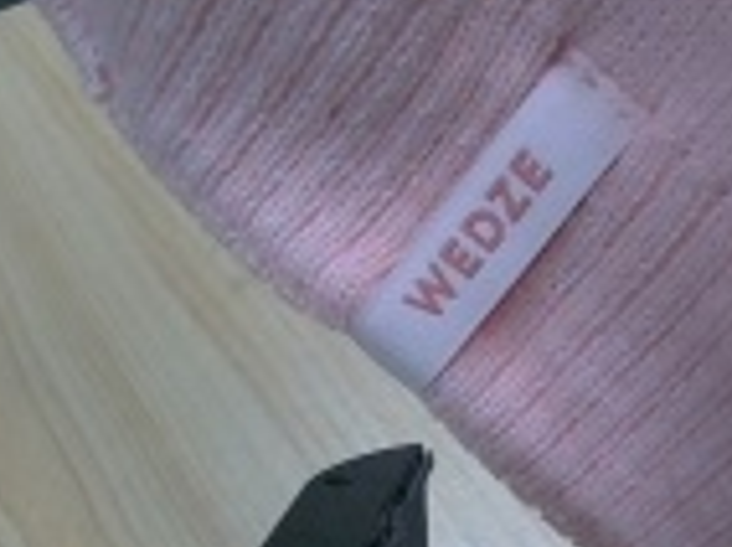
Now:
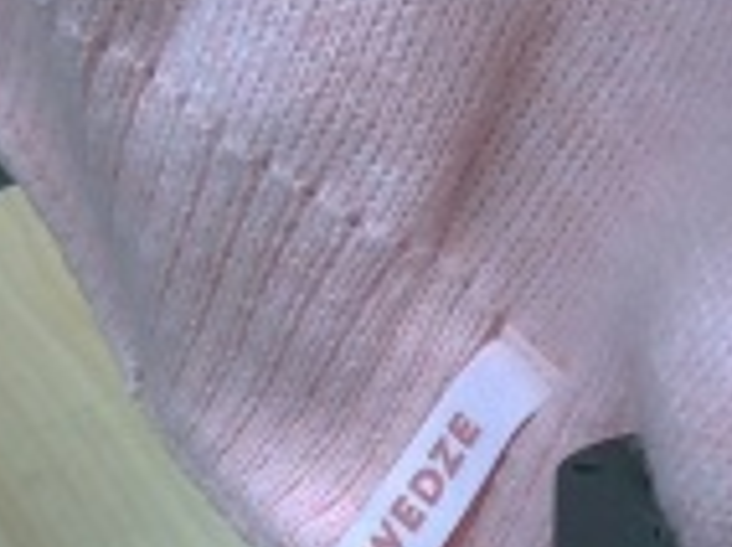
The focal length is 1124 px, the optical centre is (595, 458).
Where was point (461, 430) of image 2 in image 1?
moved
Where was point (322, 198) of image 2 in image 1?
moved
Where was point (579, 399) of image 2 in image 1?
moved
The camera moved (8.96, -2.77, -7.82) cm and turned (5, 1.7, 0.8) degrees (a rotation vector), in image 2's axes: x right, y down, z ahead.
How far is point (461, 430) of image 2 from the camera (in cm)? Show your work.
In image 1: it moved, so can't triangulate
Estimated depth ~ 14.4 cm
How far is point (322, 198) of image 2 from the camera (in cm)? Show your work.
In image 1: it moved, so can't triangulate
Estimated depth ~ 13.4 cm
